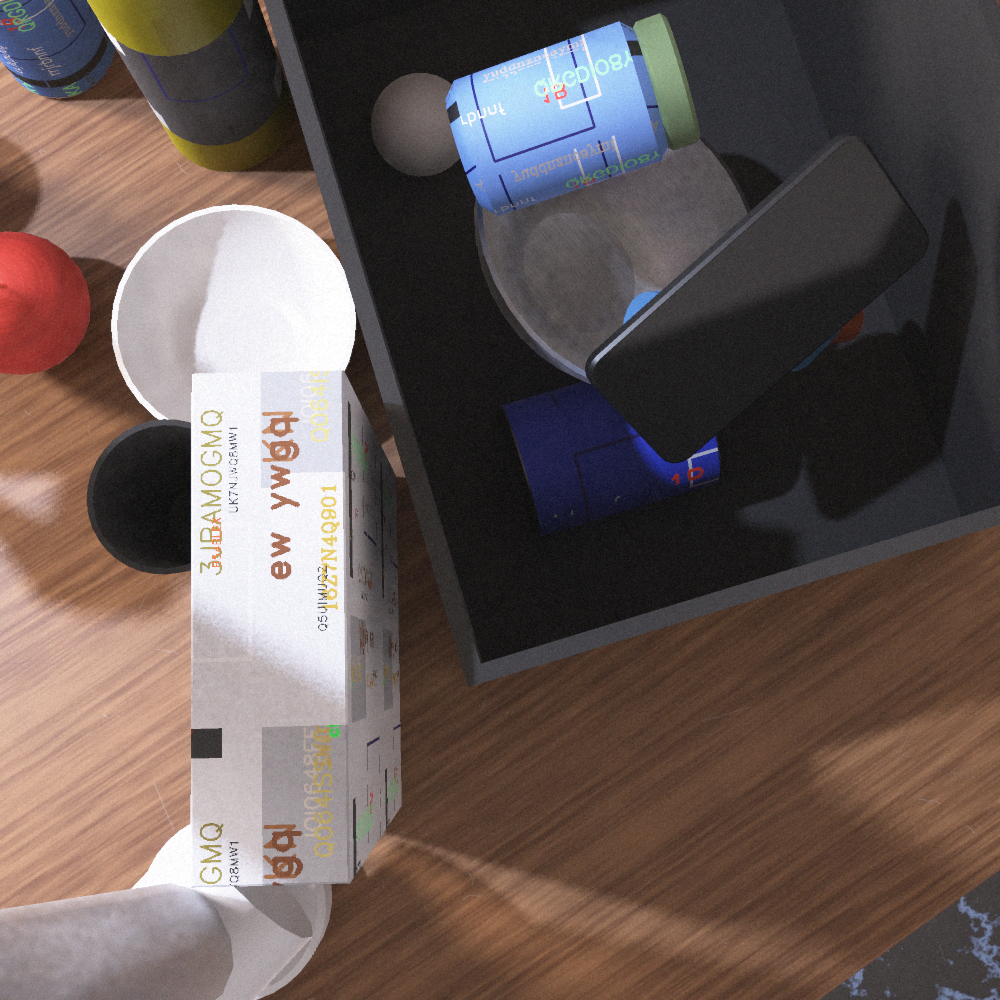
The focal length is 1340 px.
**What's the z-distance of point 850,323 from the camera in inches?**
26.8

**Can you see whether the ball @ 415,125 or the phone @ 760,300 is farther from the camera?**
ball

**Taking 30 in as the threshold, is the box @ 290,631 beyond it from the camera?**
No.

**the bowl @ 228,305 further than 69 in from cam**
No.

